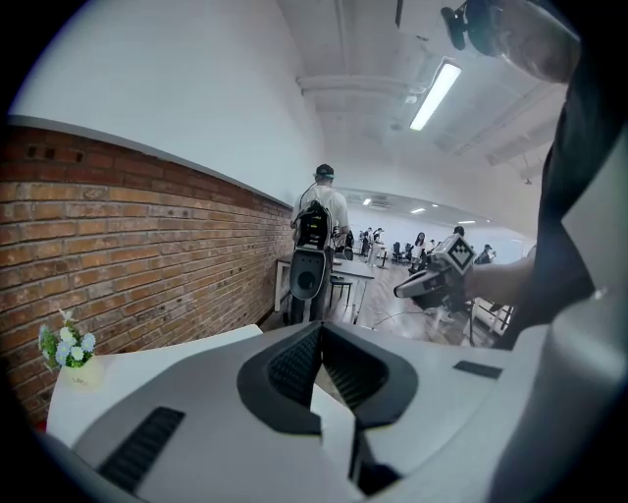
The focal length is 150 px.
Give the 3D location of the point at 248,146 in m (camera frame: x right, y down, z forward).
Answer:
(-0.446, -0.674, 0.799)

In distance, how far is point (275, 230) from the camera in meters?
1.73

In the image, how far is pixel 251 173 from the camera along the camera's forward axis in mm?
907

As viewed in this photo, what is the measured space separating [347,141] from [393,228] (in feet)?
12.02

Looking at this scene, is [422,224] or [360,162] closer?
[360,162]

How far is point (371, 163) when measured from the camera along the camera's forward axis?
2713 mm

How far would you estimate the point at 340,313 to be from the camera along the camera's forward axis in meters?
2.17

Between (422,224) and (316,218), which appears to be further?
(422,224)

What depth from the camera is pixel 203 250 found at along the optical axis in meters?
0.78

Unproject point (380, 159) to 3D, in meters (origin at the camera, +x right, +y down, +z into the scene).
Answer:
(1.297, -1.879, 2.651)

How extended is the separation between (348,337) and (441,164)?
397.0 centimetres

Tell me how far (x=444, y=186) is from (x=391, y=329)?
3.11 meters

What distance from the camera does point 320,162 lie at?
2.71 meters

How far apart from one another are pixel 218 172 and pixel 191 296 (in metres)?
0.72

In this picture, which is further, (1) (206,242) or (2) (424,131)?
(2) (424,131)

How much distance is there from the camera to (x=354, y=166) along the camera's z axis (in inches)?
110.11

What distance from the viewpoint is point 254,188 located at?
985 mm
